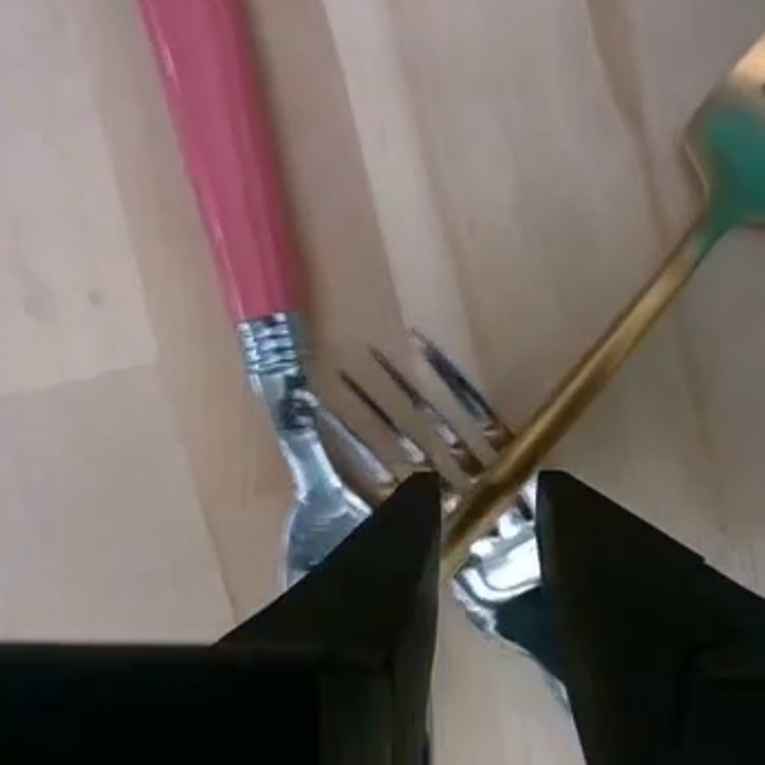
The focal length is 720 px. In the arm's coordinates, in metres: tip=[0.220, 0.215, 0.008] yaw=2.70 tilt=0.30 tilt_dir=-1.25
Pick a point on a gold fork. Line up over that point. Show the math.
Gold fork: pixel (655, 283)
Going straight down, the gripper lands at: (496, 472)
Gap right in the picture ≈ 0.026 m
Gap up in the picture ≈ 0.032 m
Picture right, in the arm's axes = (cos(yaw), sin(yaw)) = (cos(2.70), sin(2.70)) = (-0.904, 0.427)
Picture up, in the arm's axes = (-sin(yaw), cos(yaw)) = (-0.427, -0.904)
Move = gap right · picture right + gap up · picture up = 0.026 · (-0.904, 0.427) + 0.032 · (-0.427, -0.904) = (-0.037, -0.018) m
Goal = tip + move = (0.220, 0.215) + (-0.037, -0.018) = (0.183, 0.197) m
Distance to move = √((-0.037)² + (-0.018)²) = 0.041 m
Lined up to begin with (within 0.02 m)? 0.041 ≥ 0.02, so no
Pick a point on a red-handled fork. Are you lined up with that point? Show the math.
Red-handled fork: pixel (225, 173)
Going straight down, the gripper lands at: (496, 472)
Gap right in the picture ≈ -0.048 m
Gap up in the picture ≈ 0.052 m
Picture right, in the arm's axes = (cos(yaw), sin(yaw)) = (cos(2.70), sin(2.70)) = (-0.904, 0.427)
Picture up, in the arm's axes = (-sin(yaw), cos(yaw)) = (-0.427, -0.904)
Move = gap right · picture right + gap up · picture up = -0.048 · (-0.904, 0.427) + 0.052 · (-0.427, -0.904) = (0.021, -0.068) m
Goal = tip + move = (0.220, 0.215) + (0.021, -0.068) = (0.241, 0.147) m
Distance to move = √(0.021² + (-0.068)²) = 0.071 m
Lined up (within 0.02 m)? 0.071 ≥ 0.02, so no
